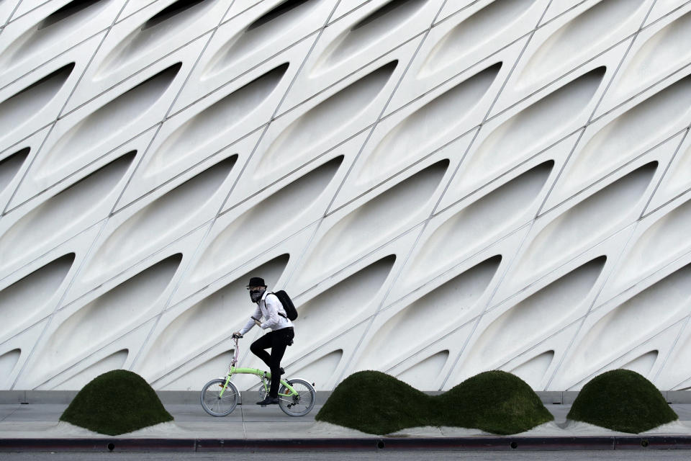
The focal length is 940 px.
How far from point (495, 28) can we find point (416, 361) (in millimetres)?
6043

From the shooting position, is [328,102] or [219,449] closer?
[219,449]

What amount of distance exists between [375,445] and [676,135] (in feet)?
28.7

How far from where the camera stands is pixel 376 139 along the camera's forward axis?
16.4 metres

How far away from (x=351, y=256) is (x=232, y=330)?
2.43 metres

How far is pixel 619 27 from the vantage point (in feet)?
54.6

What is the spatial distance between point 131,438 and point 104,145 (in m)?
6.52

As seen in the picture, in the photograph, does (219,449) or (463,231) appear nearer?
(219,449)

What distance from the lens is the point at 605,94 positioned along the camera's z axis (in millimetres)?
16547

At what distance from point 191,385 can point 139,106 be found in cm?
496

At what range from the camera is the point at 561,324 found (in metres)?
16.6

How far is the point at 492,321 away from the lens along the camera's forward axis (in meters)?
16.5

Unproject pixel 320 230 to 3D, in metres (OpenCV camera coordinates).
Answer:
(-0.43, 0.01, 16.30)

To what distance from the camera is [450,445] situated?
37.6 ft

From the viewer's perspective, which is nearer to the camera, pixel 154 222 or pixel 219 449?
pixel 219 449

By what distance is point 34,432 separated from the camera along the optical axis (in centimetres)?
1173

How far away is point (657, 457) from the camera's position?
10734 mm

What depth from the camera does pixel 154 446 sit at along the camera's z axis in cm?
1119

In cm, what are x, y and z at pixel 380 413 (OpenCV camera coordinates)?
(44, 229, 1183)

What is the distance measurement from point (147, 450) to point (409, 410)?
3.28m

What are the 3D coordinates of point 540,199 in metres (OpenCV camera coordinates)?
(3.42, -0.55, 16.48)
